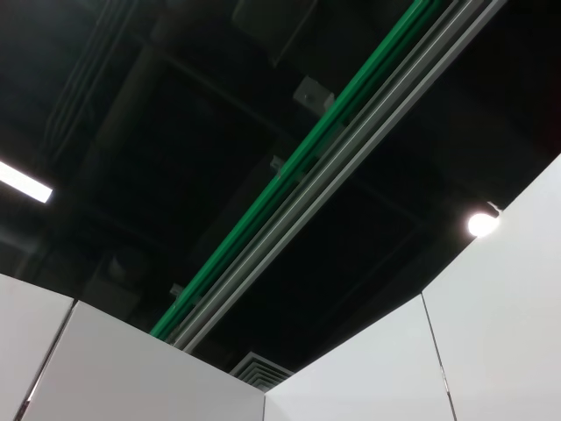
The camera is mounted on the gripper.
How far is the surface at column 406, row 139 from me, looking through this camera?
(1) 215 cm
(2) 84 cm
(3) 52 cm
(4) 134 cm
1
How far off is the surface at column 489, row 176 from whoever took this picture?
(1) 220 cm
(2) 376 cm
1
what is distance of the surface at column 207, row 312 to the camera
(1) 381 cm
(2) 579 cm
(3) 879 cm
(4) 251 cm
4
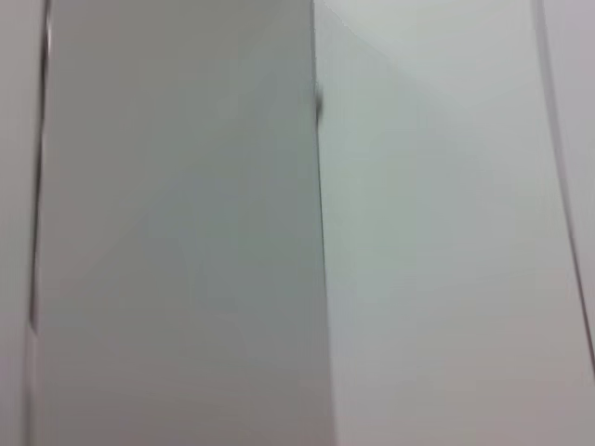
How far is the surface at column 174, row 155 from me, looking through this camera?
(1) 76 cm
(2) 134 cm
1
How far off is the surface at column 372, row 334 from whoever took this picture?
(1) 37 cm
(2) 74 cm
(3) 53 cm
2
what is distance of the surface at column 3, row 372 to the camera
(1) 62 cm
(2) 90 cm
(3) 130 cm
1
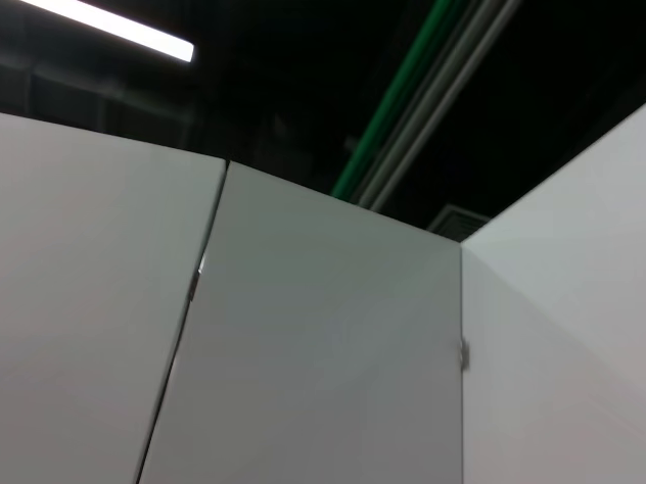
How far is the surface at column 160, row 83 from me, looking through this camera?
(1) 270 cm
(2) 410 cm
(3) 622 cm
1
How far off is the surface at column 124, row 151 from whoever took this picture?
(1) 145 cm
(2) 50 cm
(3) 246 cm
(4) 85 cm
4
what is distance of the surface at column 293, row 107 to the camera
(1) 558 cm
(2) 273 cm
2
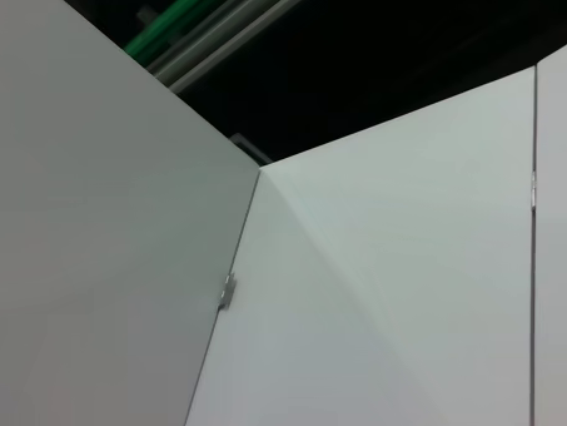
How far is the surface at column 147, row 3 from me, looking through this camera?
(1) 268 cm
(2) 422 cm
1
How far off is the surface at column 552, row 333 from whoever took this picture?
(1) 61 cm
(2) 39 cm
1
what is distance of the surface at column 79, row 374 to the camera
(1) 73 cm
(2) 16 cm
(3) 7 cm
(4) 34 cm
1
